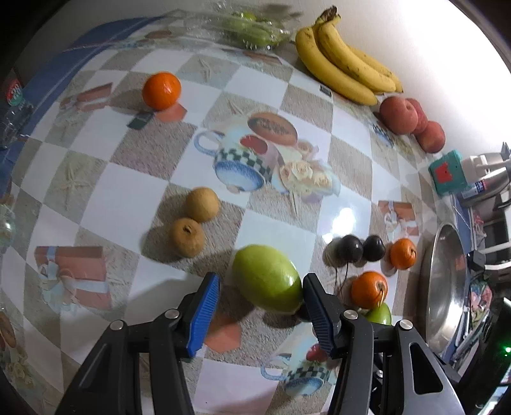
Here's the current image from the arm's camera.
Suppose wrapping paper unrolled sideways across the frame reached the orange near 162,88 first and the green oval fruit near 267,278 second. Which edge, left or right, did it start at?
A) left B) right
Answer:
A) left
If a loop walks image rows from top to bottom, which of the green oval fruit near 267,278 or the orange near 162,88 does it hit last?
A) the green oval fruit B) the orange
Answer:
A) the green oval fruit
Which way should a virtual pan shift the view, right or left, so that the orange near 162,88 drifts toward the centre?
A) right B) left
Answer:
B) left
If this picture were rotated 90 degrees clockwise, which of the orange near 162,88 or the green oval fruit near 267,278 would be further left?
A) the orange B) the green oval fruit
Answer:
B) the green oval fruit
